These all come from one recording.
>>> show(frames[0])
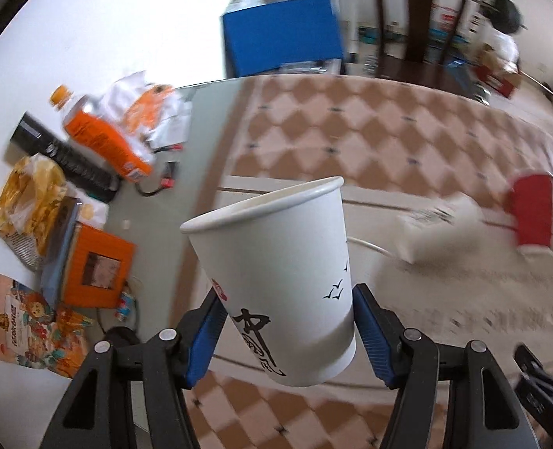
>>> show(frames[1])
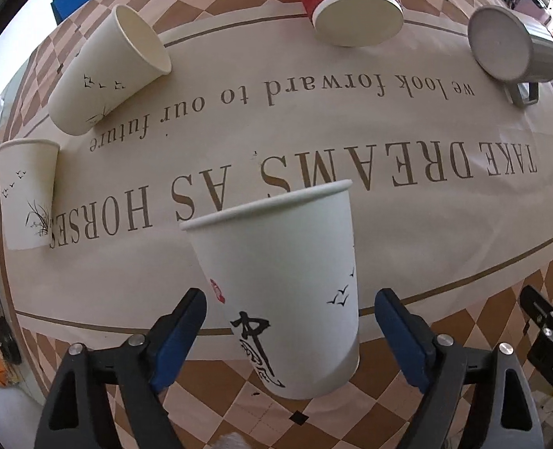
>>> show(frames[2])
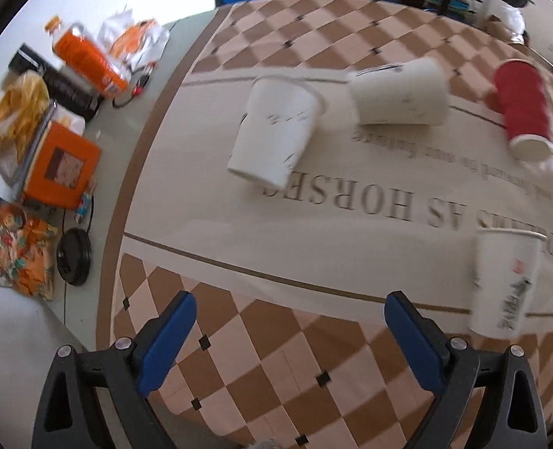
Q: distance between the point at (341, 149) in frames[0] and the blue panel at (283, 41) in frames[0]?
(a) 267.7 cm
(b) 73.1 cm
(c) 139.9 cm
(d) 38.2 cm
(b)

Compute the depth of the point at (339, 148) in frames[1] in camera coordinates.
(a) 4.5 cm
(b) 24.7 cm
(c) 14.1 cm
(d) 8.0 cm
(c)

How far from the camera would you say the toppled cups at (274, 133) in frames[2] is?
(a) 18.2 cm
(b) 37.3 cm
(a)

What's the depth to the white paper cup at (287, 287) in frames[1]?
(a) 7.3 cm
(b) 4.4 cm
(a)

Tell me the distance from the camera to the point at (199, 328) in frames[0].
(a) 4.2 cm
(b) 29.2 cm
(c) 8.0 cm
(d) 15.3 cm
(c)

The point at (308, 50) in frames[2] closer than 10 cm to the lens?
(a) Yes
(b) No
(b)

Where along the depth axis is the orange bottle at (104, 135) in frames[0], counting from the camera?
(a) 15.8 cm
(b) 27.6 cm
(b)

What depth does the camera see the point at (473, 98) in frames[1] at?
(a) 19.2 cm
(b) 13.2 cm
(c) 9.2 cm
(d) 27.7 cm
(b)

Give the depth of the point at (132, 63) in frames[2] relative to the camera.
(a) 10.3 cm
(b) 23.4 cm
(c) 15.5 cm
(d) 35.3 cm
(d)

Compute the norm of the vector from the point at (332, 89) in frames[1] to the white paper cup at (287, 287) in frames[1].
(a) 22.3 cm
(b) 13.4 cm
(b)

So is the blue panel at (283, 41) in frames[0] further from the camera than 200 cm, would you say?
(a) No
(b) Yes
(a)

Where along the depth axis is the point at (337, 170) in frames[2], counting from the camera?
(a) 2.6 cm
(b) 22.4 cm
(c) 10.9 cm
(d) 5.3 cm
(b)

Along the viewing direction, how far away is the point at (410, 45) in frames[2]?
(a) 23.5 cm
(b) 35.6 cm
(a)

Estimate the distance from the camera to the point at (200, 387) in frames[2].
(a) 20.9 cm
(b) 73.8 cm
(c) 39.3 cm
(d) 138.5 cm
(a)

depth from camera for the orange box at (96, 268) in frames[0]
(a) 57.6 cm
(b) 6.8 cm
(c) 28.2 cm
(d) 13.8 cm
(c)

